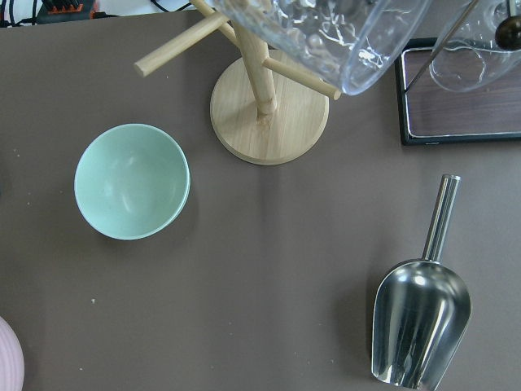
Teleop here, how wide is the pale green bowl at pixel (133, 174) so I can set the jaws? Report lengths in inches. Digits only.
5.3

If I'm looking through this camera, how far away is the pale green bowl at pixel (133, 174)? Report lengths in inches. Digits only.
18.6

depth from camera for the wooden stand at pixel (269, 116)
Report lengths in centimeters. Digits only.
47.0

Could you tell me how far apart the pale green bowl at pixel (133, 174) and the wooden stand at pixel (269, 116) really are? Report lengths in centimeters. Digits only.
18.5

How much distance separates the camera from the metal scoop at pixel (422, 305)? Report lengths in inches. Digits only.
16.2

